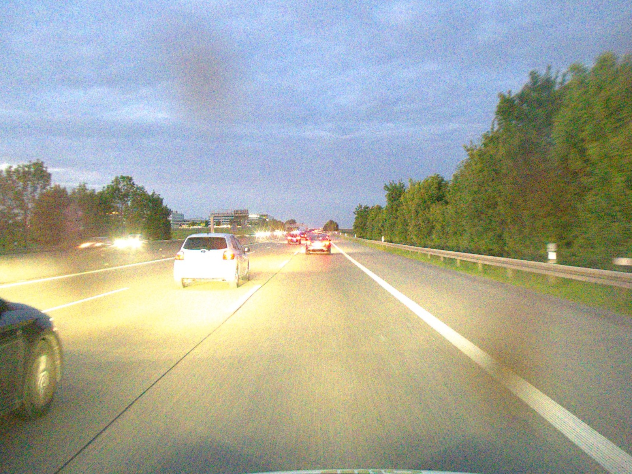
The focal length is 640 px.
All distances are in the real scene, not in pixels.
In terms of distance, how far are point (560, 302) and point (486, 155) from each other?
22586 mm

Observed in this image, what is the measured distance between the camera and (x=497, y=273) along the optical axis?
75.9 ft

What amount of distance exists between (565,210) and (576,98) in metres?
4.26

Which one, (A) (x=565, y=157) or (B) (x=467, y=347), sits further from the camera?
(A) (x=565, y=157)

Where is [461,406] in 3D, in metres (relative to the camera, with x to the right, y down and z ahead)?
(1.31, 1.46, 5.72)

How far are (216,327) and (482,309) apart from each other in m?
5.72

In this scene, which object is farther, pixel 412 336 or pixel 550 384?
pixel 412 336

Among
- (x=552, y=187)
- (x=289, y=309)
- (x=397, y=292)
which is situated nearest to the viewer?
(x=289, y=309)

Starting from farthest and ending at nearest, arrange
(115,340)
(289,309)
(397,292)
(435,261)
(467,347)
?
(435,261) > (397,292) > (289,309) > (115,340) > (467,347)

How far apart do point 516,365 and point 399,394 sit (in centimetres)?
205

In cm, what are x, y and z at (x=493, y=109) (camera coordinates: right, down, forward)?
(851, -581, 3018)

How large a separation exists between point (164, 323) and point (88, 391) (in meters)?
5.01

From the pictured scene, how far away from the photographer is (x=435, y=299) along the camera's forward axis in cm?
1516

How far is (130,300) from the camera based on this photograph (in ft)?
49.0

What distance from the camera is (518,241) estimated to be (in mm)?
27953

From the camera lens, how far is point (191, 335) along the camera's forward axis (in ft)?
32.2

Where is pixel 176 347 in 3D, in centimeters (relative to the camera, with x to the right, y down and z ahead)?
(-190, 143, 876)

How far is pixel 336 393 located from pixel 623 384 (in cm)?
305

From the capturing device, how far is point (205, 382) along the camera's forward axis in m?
6.66

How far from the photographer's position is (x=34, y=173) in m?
71.5

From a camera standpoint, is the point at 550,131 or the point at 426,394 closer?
the point at 426,394

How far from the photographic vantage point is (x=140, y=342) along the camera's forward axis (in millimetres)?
9122

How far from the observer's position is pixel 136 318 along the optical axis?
11.7m
